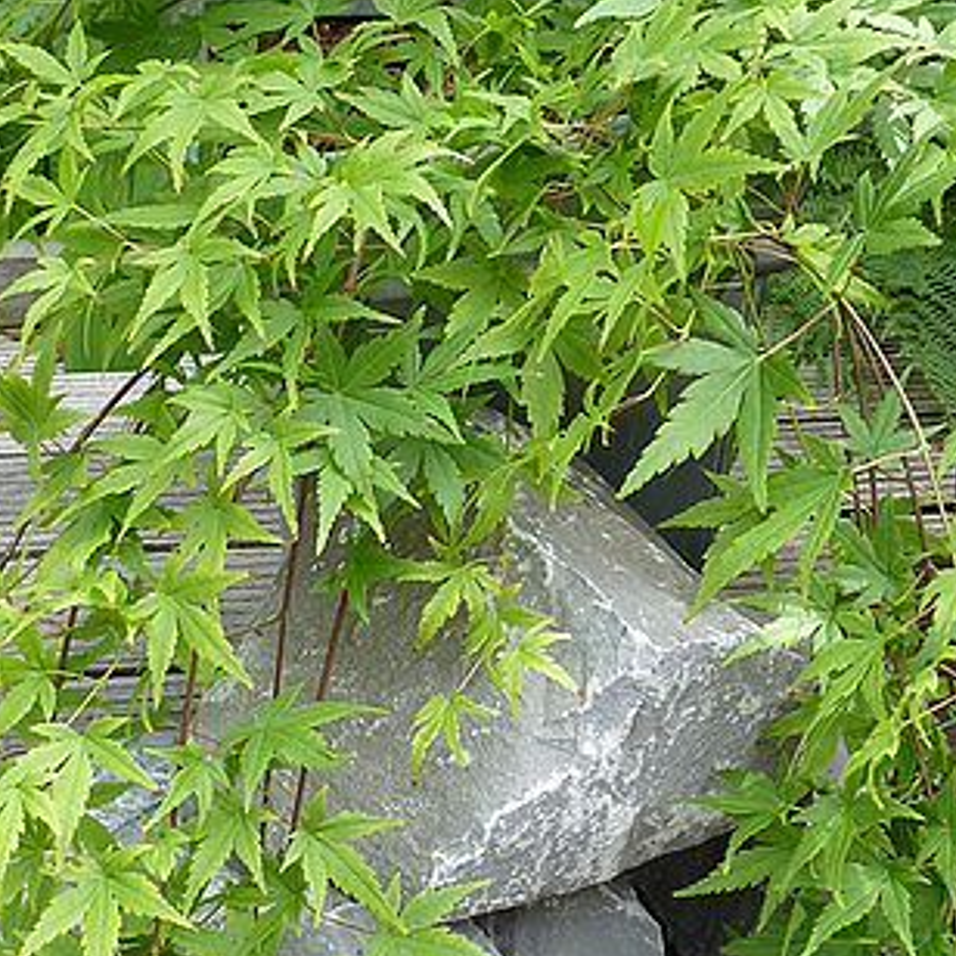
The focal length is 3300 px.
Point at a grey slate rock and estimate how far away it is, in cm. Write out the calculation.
Pixel: (557, 743)
Edges: (203, 730), (793, 675)
Apparent size = √((793 - 203)² + (730 - 675)²) = 593 px
Actual size ≈ 22.3 cm
Depth = focal length × actual size / apparent size = 3300 × 22.3 / 593 = 124.1 cm
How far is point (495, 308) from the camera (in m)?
1.13
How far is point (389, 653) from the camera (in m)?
1.25
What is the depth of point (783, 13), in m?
1.10
